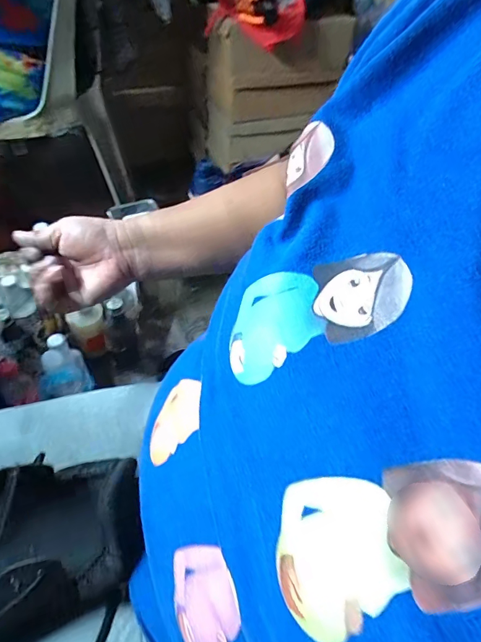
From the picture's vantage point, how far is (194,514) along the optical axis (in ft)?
0.71

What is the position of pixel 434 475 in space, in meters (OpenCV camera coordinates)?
(0.066, 0.053, 0.140)

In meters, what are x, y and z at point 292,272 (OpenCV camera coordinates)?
(0.025, -0.023, 0.199)

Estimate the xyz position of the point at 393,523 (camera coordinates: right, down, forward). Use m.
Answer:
(0.051, 0.068, 0.136)

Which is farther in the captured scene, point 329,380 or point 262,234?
point 262,234

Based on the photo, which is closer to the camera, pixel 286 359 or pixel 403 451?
pixel 403 451

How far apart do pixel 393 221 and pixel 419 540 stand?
12.9cm

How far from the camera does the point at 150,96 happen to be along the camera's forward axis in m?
1.33

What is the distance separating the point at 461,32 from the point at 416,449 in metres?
0.17

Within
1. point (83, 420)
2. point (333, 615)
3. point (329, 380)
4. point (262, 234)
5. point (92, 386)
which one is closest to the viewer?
point (333, 615)

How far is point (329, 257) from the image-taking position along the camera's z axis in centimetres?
19.9

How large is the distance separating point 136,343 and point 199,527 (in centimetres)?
78.3

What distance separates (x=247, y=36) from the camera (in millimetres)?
908

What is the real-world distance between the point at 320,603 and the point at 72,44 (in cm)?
97.9

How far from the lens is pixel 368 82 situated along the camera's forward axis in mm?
209

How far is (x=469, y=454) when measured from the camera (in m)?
0.14

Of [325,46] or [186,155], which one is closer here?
[325,46]

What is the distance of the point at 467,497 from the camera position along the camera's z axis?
13.3 centimetres

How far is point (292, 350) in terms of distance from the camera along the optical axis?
0.18 meters

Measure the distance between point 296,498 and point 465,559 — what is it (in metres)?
0.06

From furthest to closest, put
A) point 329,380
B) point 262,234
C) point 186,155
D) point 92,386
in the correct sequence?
point 186,155, point 92,386, point 262,234, point 329,380

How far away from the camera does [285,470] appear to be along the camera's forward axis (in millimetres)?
161

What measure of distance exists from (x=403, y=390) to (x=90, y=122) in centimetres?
101.6
